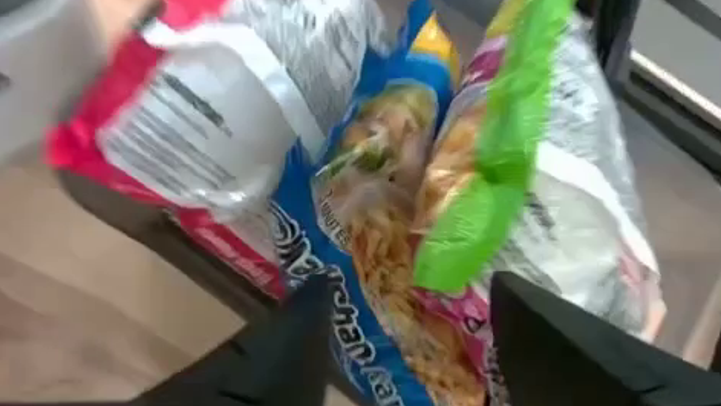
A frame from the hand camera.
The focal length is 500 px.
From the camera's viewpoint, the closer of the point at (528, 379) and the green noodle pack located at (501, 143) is the point at (528, 379).
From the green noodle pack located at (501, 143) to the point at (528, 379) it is 5.3 cm.
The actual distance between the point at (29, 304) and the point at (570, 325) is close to 20.5 cm.
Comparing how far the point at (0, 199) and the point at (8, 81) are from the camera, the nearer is the point at (8, 81).
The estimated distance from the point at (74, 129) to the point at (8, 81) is 6.7 cm.
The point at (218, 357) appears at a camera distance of 7.0 cm.
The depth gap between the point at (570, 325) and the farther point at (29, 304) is 12.0 cm.
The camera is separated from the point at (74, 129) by 12.8 cm.
